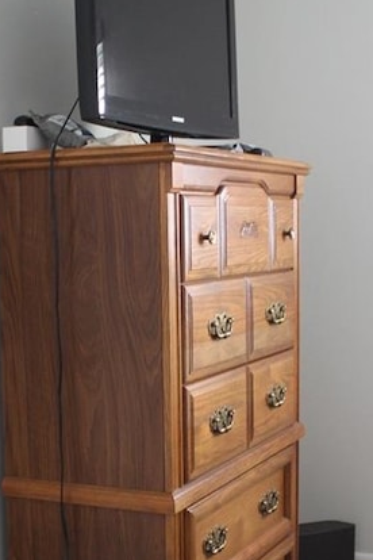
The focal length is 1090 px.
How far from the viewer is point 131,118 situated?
8.73 feet

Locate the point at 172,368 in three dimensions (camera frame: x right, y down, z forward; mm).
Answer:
(-33, 205, 2520)

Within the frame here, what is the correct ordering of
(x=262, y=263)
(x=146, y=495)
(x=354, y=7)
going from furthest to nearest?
(x=354, y=7) > (x=262, y=263) > (x=146, y=495)

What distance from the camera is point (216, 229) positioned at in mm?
2723

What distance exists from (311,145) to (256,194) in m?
1.24

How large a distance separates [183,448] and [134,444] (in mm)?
118

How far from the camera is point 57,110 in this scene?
3063 millimetres

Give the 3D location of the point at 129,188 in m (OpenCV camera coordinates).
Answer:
(-0.13, -0.21, 2.50)

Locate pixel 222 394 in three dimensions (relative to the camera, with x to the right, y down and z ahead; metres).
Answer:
(0.09, 0.29, 2.75)

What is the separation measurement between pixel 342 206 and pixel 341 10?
697 mm

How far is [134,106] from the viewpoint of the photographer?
2.68 metres

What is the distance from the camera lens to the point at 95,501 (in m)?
2.58

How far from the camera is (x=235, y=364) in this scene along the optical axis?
2.85 metres

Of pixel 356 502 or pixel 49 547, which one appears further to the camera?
pixel 356 502

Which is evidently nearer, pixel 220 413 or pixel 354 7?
pixel 220 413

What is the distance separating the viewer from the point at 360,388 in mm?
4091

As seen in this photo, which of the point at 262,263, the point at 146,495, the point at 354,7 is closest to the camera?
the point at 146,495

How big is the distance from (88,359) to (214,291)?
14.4 inches

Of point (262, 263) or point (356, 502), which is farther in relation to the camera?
point (356, 502)

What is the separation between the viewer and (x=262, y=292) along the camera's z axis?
303 cm

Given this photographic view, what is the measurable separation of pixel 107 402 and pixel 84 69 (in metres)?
0.77

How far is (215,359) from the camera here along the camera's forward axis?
271 centimetres

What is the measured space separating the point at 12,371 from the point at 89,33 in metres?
0.82
